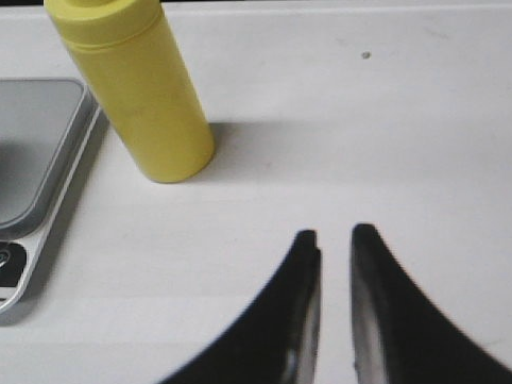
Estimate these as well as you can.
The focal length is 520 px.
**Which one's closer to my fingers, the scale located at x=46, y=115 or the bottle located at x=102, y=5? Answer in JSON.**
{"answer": "bottle"}

